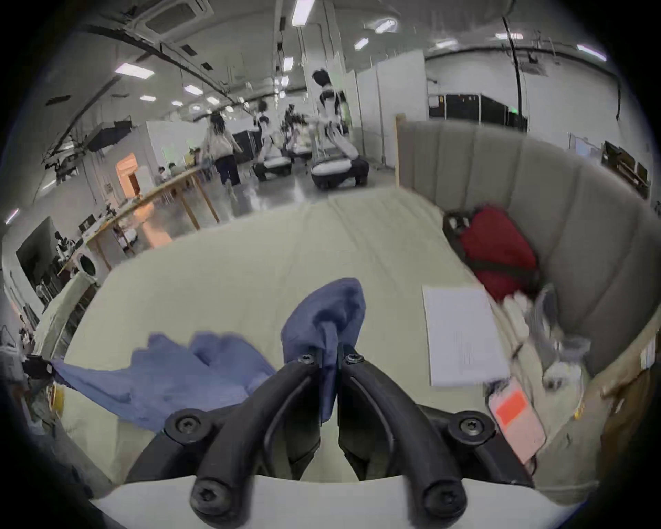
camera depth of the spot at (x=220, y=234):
79.9 cm
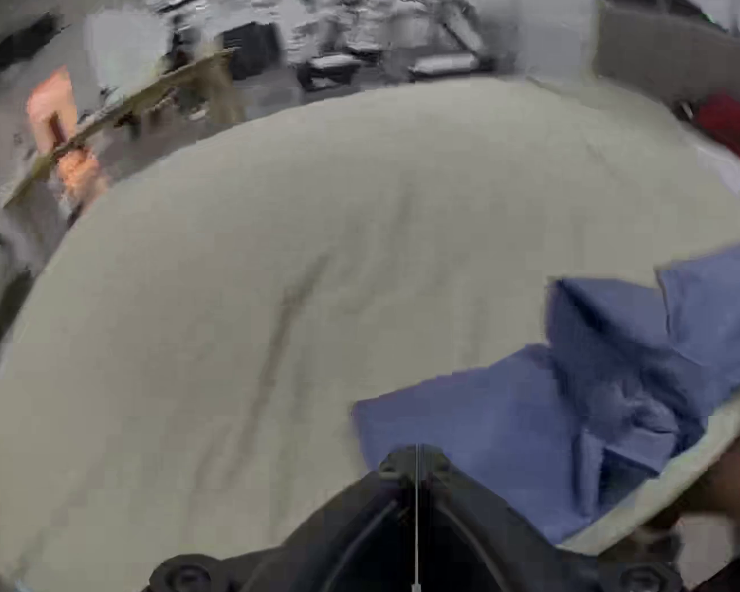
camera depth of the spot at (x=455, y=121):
58.8 cm
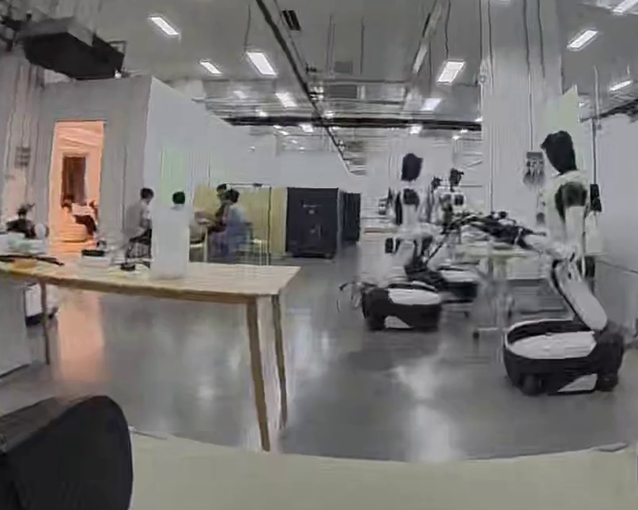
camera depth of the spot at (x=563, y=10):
605.2 cm
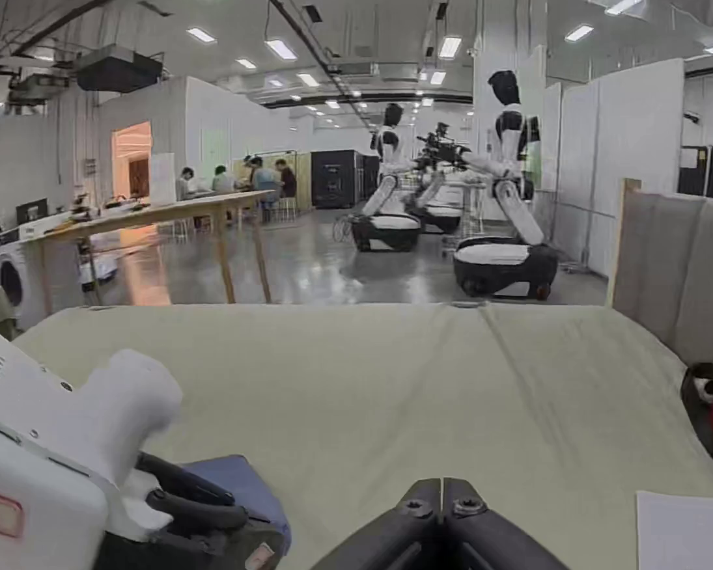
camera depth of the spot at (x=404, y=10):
667.3 cm
